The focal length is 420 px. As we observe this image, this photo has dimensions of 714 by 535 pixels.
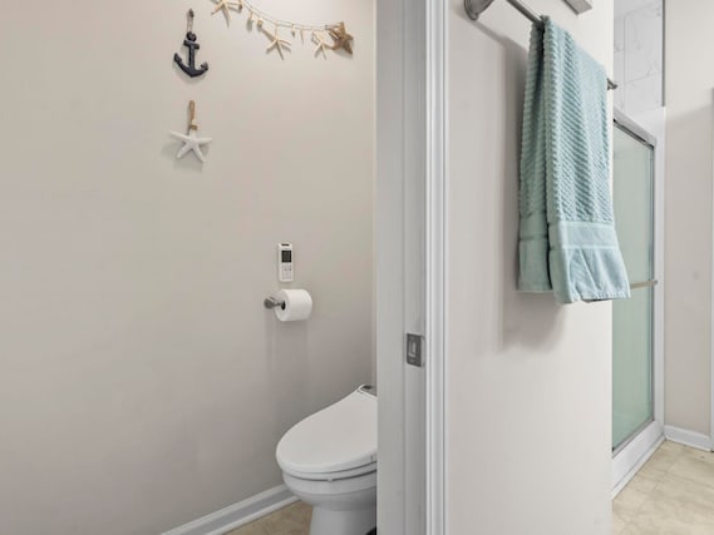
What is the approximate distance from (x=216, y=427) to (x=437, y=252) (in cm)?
130

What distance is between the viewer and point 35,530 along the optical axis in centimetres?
131

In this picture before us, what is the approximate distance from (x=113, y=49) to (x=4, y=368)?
1.05 meters

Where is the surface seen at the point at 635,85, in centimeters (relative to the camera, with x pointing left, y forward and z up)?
(-160, 234, 105)

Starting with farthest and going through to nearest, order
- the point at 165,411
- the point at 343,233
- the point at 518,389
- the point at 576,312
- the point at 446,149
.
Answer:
the point at 343,233 → the point at 165,411 → the point at 576,312 → the point at 518,389 → the point at 446,149

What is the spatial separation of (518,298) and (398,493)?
20.3 inches

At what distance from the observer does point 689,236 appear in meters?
2.22

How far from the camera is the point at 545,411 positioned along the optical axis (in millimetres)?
1089

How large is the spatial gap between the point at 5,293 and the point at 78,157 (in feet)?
1.51

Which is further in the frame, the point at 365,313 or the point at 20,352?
the point at 365,313

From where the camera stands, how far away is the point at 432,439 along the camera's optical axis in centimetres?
79

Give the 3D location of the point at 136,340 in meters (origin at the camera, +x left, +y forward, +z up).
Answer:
(0.76, 1.47, -0.25)

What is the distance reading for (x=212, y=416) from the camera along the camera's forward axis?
1.65 meters

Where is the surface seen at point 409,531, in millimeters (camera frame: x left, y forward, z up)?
(-104, 817, -519)

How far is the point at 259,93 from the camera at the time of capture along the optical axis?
172 cm

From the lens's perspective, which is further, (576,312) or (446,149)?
(576,312)

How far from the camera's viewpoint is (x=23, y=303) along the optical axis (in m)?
1.28

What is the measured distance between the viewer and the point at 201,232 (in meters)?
1.60

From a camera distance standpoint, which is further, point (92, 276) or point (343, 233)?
point (343, 233)

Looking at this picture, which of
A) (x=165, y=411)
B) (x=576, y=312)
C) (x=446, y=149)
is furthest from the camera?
(x=165, y=411)

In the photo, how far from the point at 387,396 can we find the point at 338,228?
123 cm

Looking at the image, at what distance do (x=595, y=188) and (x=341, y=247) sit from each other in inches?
47.0

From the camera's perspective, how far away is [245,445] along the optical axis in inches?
68.1
